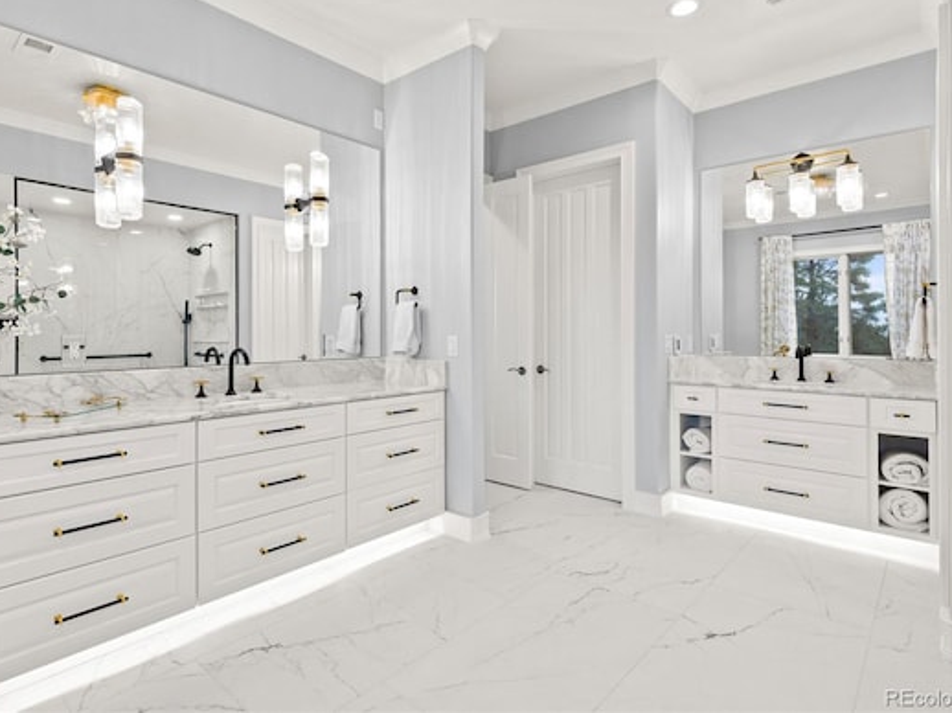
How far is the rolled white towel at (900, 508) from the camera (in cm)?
282.8
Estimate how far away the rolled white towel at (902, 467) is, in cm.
285.0
